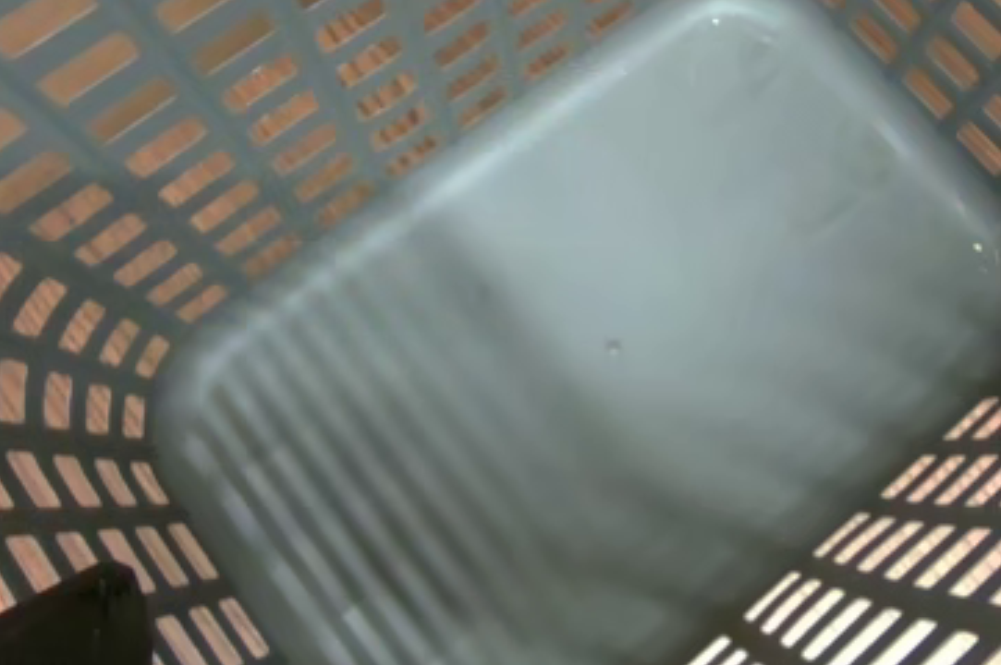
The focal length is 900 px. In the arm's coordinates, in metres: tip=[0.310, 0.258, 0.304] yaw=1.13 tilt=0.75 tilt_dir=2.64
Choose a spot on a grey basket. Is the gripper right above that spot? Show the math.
Grey basket: at (117, 29)
Going straight down, the gripper lands at: (565, 579)
Offset right in the image ≈ -0.125 m
Offset up in the image ≈ 0.143 m
Image right, in the arm's axes = (cos(yaw), sin(yaw)) = (cos(1.13), sin(1.13)) = (0.427, 0.904)
Image up, in the arm's axes = (-sin(yaw), cos(yaw)) = (-0.904, 0.427)
Move = offset right * image right + offset up * image up = -0.125 * (0.427, 0.904) + 0.143 * (-0.904, 0.427) = (-0.183, -0.052) m
Target = tip + move = (0.310, 0.258) + (-0.183, -0.052) = (0.127, 0.206) m
Distance to move = sqrt((-0.183)^2 + (-0.052)^2) = 0.190 m
Lined up (within 0.02 m)? 0.190 >= 0.02, so no
